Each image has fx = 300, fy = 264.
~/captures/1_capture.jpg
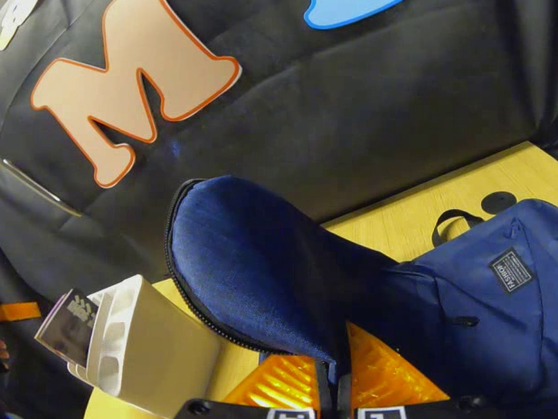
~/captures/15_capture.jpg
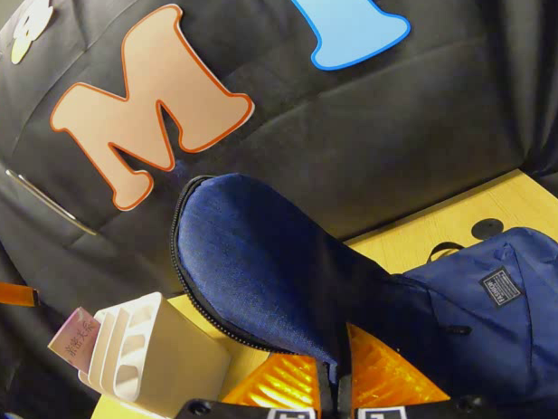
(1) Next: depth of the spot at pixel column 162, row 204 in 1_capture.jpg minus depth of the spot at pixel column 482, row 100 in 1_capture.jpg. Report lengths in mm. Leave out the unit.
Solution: 192
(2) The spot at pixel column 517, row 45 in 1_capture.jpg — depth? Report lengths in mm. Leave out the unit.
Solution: 239
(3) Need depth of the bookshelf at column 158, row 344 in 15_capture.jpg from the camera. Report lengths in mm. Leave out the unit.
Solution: 334
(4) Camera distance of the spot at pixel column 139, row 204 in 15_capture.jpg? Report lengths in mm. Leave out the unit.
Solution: 517
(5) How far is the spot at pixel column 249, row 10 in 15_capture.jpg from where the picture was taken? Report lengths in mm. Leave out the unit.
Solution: 312
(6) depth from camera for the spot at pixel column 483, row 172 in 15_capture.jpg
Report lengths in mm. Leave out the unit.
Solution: 397
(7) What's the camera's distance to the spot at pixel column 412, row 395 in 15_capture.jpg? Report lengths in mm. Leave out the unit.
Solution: 69
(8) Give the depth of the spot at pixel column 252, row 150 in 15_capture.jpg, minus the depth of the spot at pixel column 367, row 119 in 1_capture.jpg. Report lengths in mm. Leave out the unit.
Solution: 65
